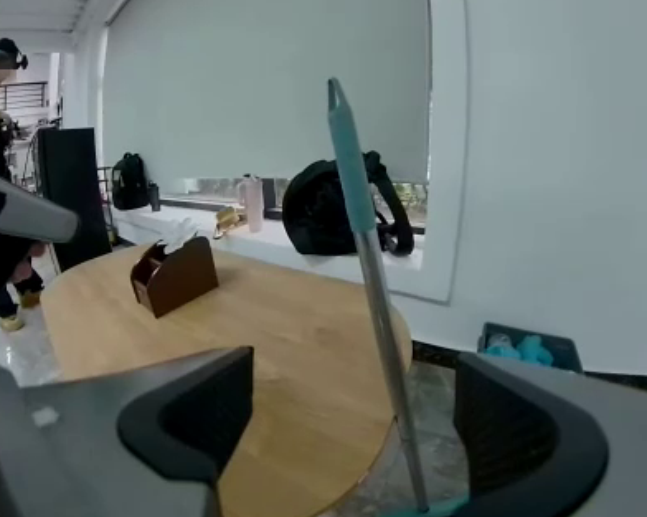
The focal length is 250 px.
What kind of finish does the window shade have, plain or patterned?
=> It's plain, a smooth pale grey-green with no visible pattern.
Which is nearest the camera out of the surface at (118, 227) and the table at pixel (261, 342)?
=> The table at pixel (261, 342)
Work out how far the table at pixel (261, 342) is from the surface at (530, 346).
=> 63.2 centimetres
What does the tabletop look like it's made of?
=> It looks like light-colored wood or a wood laminate.
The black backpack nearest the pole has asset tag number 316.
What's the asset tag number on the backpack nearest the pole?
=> Asset tag 316
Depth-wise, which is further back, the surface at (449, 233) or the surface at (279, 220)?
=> The surface at (279, 220)
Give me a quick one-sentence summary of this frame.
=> A gripper's two dark-tipped jaws point into a room with a rounded wooden table, an upright teal-and-silver pole, and bags sitting on a windowsill.
